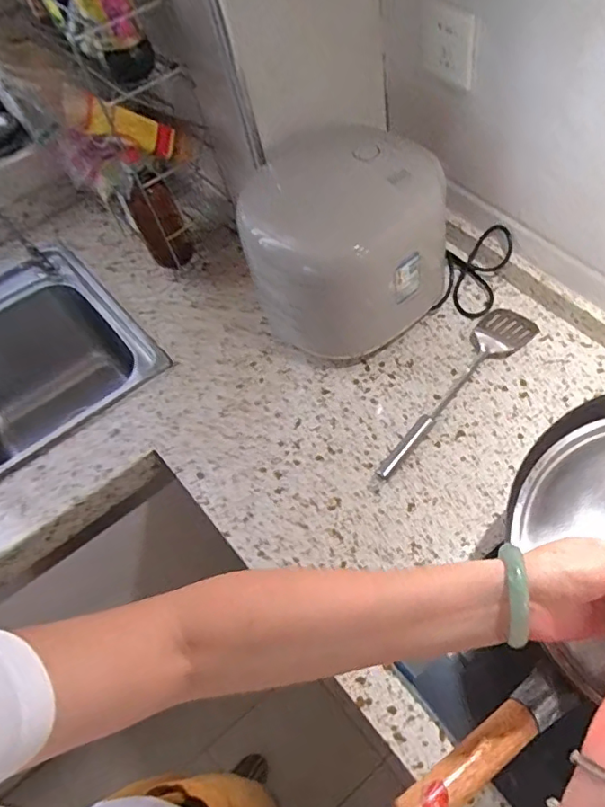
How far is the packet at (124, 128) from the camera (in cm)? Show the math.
Edge pixels: (85, 115), (177, 146)
Real size: about 12.8 cm
Size in pixels = sqrt((177 - 85)^2 + (146 - 115)^2) = 97 px
Focal length: about 550 px
Distance = focal length * real size / size in pixels = 550 * 12.8 / 97 = 72.6 cm
